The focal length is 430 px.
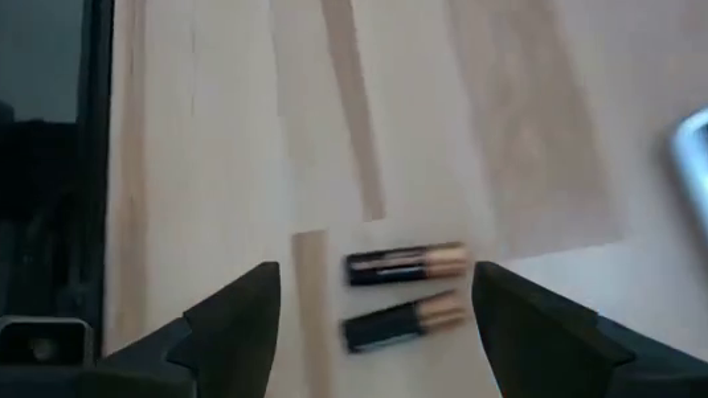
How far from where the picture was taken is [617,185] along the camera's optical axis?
0.168 metres

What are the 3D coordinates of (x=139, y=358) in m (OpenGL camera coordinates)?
(-0.031, -0.023, -0.059)

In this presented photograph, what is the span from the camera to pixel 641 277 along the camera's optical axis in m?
0.158

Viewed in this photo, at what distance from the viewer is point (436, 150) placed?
18.7cm

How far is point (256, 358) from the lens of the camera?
8.3 centimetres

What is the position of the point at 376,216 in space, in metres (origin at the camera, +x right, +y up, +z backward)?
(0.009, -0.007, -0.185)

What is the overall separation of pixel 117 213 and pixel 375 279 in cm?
14.0

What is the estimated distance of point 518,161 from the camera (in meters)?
0.179

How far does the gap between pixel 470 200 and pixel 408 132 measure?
1.60 inches

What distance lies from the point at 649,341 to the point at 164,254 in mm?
192

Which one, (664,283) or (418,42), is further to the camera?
(418,42)

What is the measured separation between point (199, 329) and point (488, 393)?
0.415ft

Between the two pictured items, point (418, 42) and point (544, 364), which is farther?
point (418, 42)

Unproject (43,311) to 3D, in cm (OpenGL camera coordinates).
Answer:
(-15.1, -5.4, -19.8)

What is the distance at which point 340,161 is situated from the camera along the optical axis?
0.641 ft

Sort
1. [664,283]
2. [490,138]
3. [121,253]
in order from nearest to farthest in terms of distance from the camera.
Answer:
[664,283] < [490,138] < [121,253]

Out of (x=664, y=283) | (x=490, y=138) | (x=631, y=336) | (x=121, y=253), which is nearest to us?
(x=631, y=336)

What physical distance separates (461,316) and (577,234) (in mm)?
54

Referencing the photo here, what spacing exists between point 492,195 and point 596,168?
0.040 metres

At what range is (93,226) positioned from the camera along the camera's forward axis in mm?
211

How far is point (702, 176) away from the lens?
0.157 m

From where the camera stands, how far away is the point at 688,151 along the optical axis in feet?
0.528

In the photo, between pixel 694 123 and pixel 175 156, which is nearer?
pixel 694 123
